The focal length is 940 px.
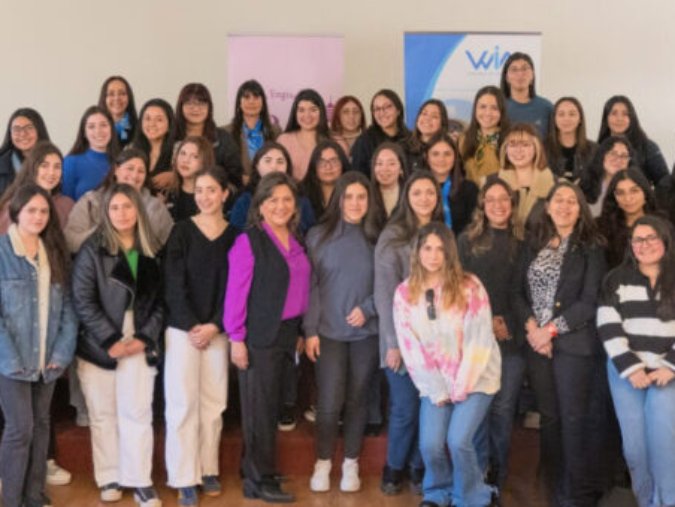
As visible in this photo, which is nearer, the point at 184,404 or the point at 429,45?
the point at 184,404

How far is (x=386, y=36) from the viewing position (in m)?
7.18

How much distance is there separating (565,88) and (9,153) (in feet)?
13.9

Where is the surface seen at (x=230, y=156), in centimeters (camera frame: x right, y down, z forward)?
(-58, -53, 520)

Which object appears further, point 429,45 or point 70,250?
point 429,45

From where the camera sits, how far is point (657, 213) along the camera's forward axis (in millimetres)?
4179

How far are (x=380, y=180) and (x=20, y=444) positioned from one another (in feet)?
6.47

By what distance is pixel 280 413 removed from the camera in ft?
15.4

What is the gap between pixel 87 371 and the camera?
13.8 feet

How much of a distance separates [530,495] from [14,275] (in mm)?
2472

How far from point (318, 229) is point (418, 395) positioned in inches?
34.6

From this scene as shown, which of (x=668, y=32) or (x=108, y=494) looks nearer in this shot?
(x=108, y=494)

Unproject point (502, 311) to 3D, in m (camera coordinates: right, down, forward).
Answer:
(0.72, 0.25, 4.06)

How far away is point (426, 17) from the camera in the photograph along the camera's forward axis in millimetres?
7146

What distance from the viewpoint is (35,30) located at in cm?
719

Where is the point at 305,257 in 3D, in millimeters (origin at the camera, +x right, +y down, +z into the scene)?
(-143, 20, 4246)

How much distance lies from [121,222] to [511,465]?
2192 mm

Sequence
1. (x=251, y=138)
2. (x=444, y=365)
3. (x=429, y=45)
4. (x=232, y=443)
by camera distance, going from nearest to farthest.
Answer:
(x=444, y=365)
(x=232, y=443)
(x=251, y=138)
(x=429, y=45)

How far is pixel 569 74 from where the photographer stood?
23.7 feet

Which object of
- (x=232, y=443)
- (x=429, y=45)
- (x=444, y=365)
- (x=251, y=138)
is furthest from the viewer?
(x=429, y=45)

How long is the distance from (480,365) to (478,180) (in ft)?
4.85

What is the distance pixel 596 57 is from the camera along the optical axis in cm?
720

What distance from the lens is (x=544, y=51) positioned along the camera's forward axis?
23.6 ft
